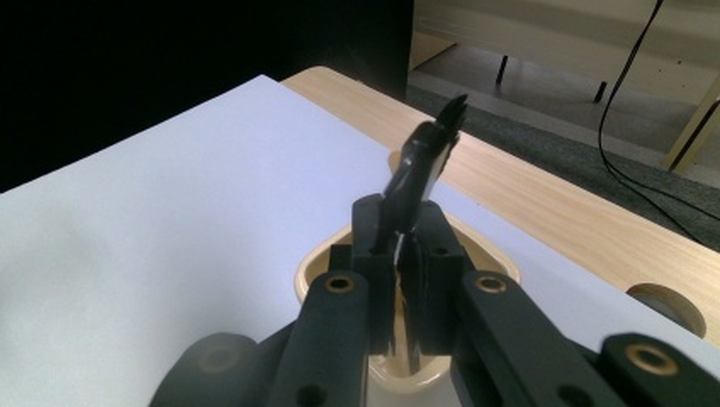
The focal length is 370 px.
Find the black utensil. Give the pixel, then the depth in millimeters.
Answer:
[421,160], 78 millimeters

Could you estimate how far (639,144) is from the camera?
130.3 cm

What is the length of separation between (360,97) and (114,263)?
35.7 centimetres

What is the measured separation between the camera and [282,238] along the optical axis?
0.329 metres

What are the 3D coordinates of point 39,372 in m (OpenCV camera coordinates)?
(-0.232, 0.123, 0.267)

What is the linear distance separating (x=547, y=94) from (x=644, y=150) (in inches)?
17.94

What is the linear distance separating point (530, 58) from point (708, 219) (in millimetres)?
737

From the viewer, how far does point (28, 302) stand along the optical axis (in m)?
0.311

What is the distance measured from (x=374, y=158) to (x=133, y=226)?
251 millimetres

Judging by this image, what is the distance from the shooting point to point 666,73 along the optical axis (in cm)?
105.3

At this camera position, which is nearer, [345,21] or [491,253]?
[491,253]

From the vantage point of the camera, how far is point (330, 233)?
32.7 centimetres

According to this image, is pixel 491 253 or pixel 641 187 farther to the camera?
pixel 641 187

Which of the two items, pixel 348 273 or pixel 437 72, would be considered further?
pixel 437 72

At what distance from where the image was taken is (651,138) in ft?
4.323

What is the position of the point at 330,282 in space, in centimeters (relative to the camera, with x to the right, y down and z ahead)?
(-0.5, 1.6, 7.2)

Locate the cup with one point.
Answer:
(315,273)

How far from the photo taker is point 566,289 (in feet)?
0.871

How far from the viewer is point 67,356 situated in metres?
0.272
